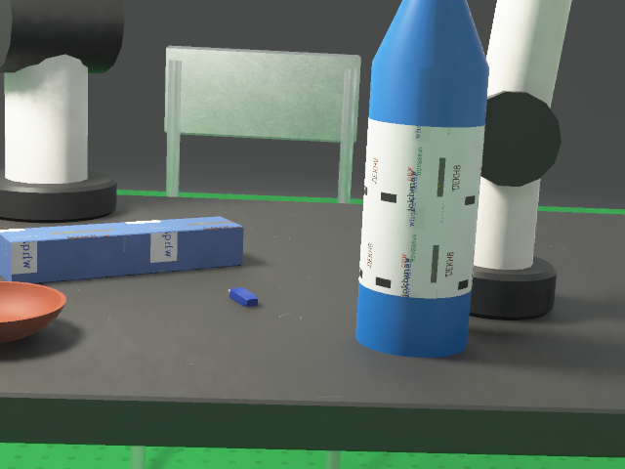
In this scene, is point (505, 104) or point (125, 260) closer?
point (505, 104)

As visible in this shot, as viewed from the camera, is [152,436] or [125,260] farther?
[125,260]

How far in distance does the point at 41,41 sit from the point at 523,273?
0.524 m

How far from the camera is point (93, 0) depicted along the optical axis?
40.77 inches

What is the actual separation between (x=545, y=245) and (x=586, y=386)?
0.417 metres

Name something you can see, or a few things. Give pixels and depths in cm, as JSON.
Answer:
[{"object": "plug", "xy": [243, 297], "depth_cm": 77.8}]

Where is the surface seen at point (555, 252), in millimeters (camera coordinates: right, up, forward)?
(235, -18, 1019)

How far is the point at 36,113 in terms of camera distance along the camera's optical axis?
1.040m

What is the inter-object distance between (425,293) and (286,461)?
1.625 meters

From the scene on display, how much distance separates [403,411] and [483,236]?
0.225 metres

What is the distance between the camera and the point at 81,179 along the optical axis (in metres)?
1.081

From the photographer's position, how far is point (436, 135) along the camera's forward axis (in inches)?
25.70

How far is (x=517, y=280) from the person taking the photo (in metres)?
0.769

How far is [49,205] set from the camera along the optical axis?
3.384ft

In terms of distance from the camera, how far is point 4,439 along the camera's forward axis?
1.937 ft

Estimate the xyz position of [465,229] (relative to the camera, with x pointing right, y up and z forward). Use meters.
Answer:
(0.098, 0.003, 0.676)

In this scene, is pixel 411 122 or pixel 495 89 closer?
pixel 411 122

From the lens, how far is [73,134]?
1.061 metres
